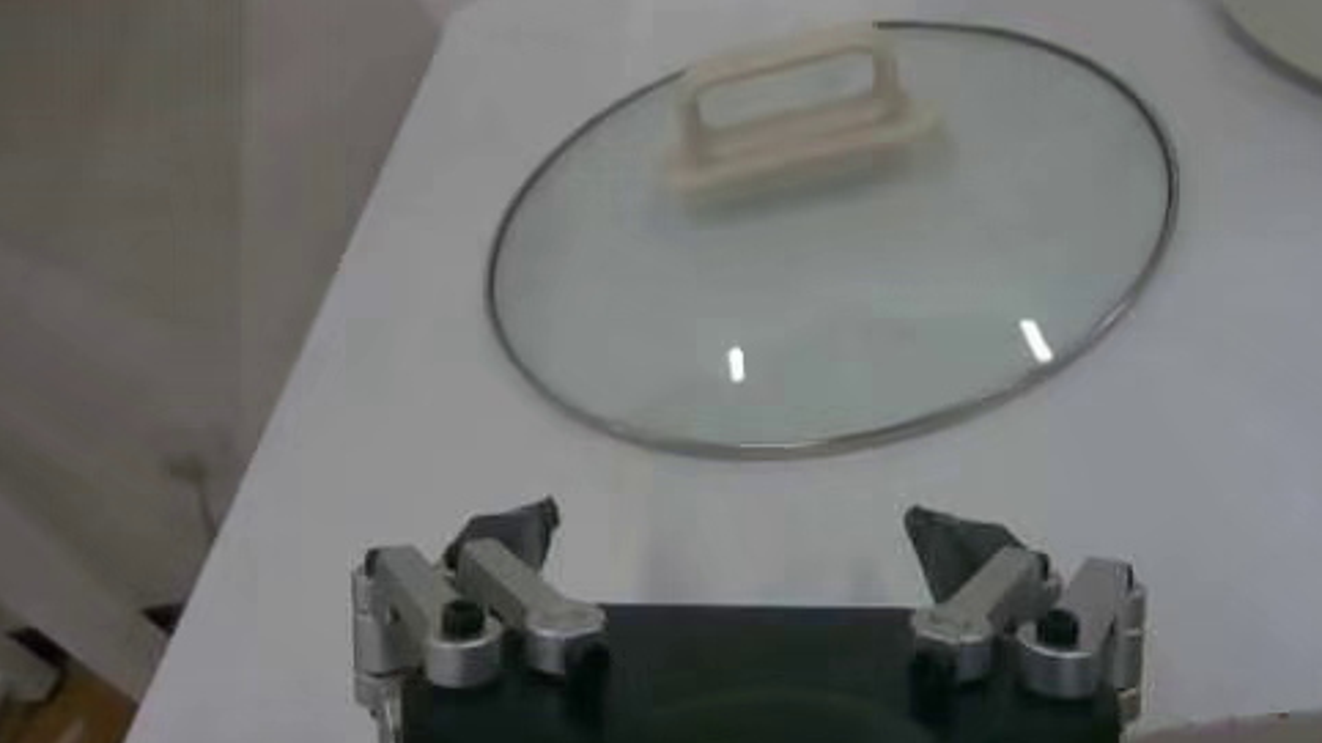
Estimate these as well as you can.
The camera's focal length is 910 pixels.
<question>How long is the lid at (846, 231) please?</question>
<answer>27.1 centimeters</answer>
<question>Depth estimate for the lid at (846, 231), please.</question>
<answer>35.7 centimeters</answer>
